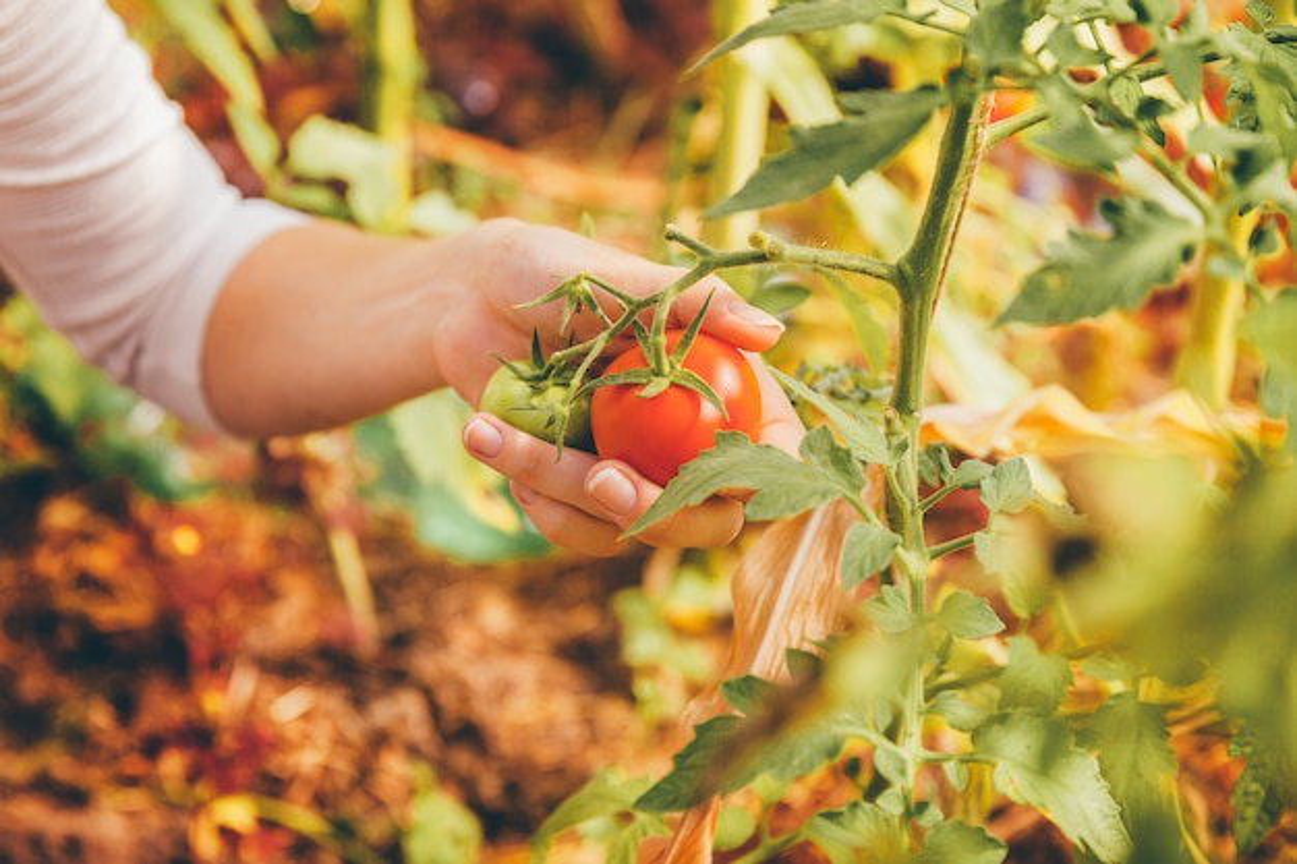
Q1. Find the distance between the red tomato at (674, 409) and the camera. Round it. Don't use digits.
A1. Sixty-two centimetres

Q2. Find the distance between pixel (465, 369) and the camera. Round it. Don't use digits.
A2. Seventy-six centimetres

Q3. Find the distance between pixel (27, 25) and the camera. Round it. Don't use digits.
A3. Seventy-five centimetres

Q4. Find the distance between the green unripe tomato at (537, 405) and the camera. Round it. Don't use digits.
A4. Sixty-four centimetres

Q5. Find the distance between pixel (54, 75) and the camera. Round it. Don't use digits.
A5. Seventy-seven centimetres

